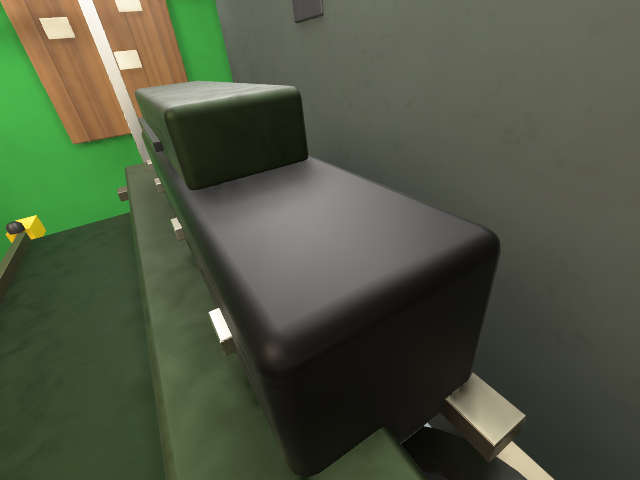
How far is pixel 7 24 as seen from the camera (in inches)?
61.23

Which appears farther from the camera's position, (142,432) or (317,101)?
(317,101)

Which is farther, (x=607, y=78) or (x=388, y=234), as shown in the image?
(x=607, y=78)

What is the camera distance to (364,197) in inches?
12.81

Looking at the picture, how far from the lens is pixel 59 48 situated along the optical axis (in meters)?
1.654

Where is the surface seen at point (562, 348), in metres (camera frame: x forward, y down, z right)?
(0.758, 0.265, 0.592)

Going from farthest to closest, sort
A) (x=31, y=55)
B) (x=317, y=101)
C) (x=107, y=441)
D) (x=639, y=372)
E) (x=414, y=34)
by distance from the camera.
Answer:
1. (x=31, y=55)
2. (x=317, y=101)
3. (x=414, y=34)
4. (x=639, y=372)
5. (x=107, y=441)

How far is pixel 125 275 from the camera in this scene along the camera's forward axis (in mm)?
835

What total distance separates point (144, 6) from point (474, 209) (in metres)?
2.093

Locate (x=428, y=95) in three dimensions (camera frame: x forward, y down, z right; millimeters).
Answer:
(839, -391, 294)

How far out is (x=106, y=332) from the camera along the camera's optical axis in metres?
0.656

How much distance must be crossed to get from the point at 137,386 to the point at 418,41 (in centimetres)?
99.8

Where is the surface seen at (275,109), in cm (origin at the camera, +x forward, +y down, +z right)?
(40.5, -17.0, -5.8)

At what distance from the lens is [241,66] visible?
6.378ft

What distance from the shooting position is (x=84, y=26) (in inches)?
65.68

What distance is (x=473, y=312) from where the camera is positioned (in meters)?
0.268

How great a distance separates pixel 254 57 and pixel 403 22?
116.1 centimetres

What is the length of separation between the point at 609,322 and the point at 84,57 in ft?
8.157

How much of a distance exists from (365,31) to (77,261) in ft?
3.662

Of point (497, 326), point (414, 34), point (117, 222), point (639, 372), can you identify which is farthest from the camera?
point (117, 222)

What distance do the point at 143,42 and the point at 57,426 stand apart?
206.5 centimetres

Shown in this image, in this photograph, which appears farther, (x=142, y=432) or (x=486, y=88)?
(x=486, y=88)

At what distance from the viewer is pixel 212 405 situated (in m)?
0.299
